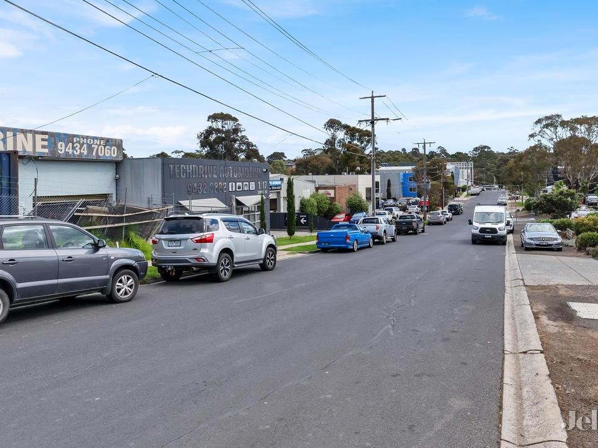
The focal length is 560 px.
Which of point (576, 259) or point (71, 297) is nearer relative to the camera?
point (71, 297)

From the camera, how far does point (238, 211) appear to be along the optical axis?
3504 centimetres

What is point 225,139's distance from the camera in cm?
7175

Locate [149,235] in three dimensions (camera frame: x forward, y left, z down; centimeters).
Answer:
(2107, 557, 40)

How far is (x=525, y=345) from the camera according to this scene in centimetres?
745

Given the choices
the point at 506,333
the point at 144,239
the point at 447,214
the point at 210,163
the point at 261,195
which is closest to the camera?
the point at 506,333

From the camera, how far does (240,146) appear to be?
73.2m

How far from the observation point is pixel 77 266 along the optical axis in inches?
391

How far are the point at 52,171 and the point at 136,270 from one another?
1303 centimetres

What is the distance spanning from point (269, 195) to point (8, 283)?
38.3m

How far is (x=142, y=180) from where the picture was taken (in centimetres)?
2590

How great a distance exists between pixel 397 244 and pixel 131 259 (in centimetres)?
2124

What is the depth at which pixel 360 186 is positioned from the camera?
223ft

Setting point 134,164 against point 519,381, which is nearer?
point 519,381

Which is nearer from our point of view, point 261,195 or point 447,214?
point 261,195

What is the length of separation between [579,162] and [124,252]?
7615 centimetres

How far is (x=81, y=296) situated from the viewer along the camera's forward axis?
11575 millimetres

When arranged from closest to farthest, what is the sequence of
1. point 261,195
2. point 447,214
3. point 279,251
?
point 279,251
point 261,195
point 447,214

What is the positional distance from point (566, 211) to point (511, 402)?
51358mm

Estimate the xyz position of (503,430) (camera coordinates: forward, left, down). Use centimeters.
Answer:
(483, -173, 174)

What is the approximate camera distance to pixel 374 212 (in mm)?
44390

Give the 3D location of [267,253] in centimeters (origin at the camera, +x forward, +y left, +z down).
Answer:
(1656, 92, 84)

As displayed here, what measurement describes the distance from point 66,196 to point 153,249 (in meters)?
11.1
